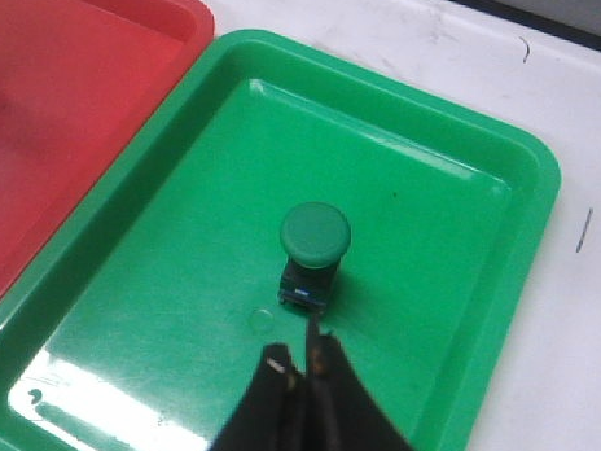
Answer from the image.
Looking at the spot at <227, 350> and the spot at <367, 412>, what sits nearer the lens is the spot at <367, 412>.
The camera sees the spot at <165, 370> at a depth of 37cm.
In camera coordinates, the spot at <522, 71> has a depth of 50cm.
